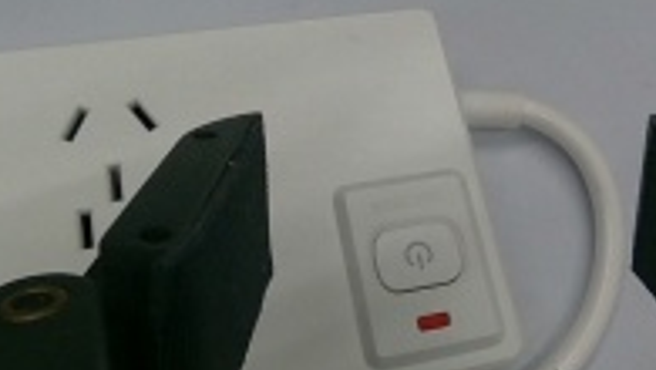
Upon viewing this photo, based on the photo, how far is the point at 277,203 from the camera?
0.157 m

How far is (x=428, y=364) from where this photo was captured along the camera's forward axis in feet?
0.483

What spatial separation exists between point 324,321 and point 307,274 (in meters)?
0.010

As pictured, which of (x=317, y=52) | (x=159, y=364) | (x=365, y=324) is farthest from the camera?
(x=317, y=52)

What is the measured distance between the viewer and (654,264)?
98mm

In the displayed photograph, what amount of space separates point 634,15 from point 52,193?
16.6cm

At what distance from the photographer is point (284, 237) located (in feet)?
0.507

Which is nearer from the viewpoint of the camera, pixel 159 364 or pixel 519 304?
pixel 159 364

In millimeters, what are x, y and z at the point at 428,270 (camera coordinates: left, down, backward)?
(-21, 18, -151)

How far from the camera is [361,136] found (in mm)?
164

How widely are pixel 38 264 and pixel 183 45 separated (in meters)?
0.056

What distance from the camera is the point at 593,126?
196mm

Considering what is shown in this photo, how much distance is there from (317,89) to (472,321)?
62mm

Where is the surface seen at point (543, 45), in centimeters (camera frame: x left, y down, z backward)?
(-6.2, -4.0, -20.4)

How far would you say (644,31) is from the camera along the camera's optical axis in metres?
0.208

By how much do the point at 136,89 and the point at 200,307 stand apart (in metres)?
0.096

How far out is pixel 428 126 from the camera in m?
0.166

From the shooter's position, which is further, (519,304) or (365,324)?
(519,304)

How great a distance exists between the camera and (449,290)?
0.150 m

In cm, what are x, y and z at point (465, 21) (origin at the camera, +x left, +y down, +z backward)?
(-4.0, -4.7, -20.5)

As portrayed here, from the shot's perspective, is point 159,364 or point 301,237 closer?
point 159,364

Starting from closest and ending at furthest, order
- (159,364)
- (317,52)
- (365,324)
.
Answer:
(159,364)
(365,324)
(317,52)
